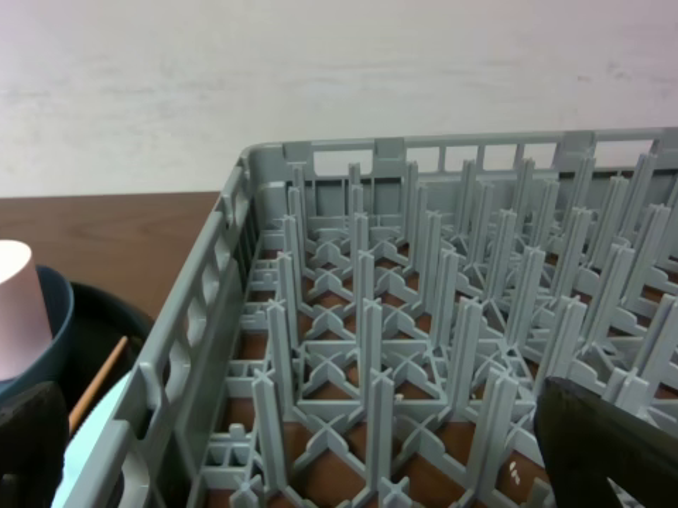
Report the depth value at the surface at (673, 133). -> 44.3 centimetres
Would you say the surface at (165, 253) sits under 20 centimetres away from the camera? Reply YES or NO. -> NO
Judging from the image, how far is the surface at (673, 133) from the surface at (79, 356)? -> 55.0 centimetres
